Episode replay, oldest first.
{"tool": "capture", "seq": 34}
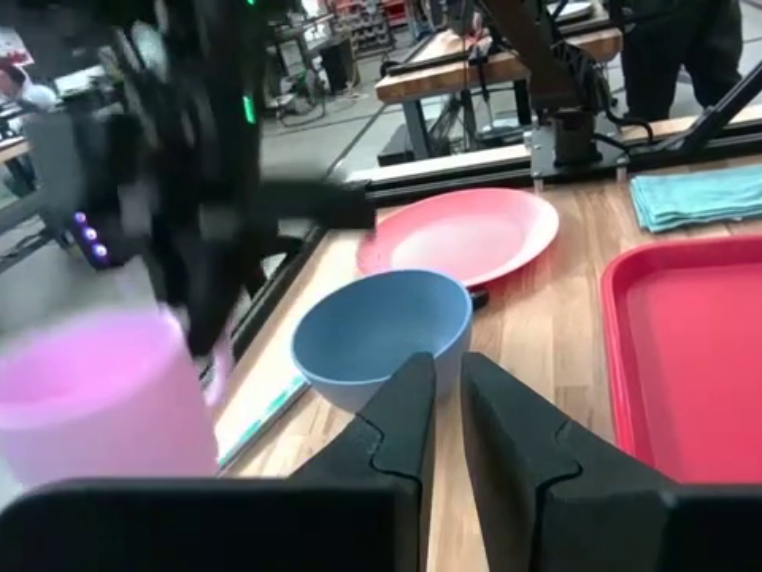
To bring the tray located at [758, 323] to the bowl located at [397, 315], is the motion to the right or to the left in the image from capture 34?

left

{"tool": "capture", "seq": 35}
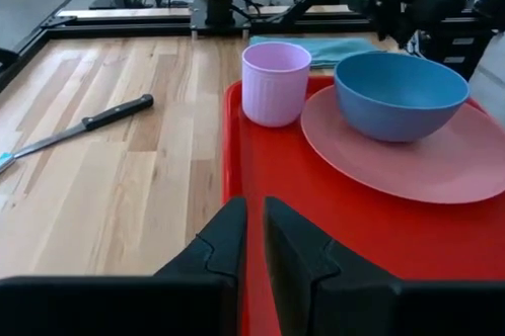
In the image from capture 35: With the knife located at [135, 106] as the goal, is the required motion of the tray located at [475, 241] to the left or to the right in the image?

left

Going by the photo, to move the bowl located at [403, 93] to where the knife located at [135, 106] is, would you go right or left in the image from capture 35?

left

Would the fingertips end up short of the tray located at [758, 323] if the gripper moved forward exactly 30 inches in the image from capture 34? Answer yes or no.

no

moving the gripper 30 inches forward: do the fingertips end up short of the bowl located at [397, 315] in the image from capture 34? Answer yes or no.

no

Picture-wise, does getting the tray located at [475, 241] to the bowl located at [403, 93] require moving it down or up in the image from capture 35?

up

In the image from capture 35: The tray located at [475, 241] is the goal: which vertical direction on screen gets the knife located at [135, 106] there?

down

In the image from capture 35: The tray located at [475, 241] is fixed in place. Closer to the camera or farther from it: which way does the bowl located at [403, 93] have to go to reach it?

closer

